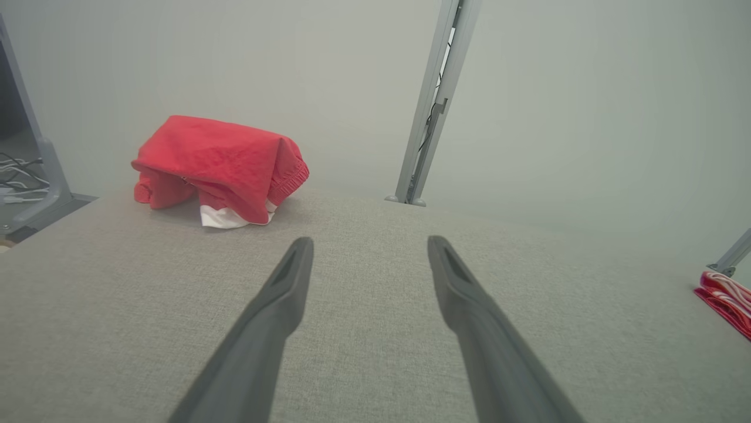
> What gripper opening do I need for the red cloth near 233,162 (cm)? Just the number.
9.5
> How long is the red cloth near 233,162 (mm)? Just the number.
171
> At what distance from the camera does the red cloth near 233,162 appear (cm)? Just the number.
29.1
